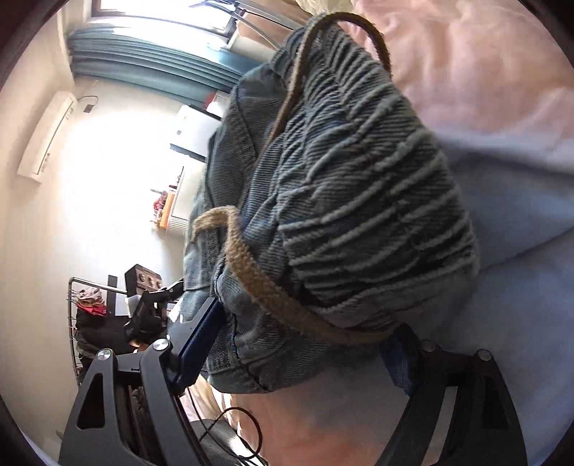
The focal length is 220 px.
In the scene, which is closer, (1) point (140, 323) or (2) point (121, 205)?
(1) point (140, 323)

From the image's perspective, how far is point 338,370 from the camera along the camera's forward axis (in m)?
0.12

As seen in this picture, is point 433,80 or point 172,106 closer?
point 433,80

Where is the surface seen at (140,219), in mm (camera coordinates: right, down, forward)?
(-1123, -163, 1341)

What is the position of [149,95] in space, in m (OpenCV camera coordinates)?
(-1.286, -1.316, 1.333)

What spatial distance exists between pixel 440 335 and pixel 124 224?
1.76 m

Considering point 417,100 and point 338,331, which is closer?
point 338,331

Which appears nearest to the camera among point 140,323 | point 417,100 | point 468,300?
point 468,300

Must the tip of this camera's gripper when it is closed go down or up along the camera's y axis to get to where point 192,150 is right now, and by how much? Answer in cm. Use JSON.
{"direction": "up", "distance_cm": 54.4}

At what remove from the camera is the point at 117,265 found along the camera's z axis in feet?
3.99

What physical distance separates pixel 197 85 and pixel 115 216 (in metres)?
1.21

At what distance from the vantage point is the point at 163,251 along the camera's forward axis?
143.2cm

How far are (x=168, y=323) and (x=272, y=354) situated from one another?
287 mm

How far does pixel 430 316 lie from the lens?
87 millimetres

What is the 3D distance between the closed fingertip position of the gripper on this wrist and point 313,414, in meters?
0.10

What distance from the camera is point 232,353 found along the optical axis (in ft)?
0.32

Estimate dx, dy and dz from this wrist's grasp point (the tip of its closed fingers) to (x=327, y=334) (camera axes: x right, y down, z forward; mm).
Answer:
(12, -3, -56)

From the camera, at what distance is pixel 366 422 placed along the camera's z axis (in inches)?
3.78

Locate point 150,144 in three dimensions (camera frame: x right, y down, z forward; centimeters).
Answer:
(-113.9, -78.3, 138.1)

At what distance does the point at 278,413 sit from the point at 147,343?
215 mm

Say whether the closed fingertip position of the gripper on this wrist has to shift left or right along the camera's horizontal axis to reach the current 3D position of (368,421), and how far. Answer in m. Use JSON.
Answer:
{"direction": "right", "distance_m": 0.046}

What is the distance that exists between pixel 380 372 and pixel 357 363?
0.66 inches

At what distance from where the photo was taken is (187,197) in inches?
49.15

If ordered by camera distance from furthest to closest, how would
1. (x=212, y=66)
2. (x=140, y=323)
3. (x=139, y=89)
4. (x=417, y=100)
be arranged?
1. (x=139, y=89)
2. (x=212, y=66)
3. (x=140, y=323)
4. (x=417, y=100)

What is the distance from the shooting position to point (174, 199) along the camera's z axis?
1209mm

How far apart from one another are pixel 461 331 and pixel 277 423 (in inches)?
7.23

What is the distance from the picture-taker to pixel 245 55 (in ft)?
3.67
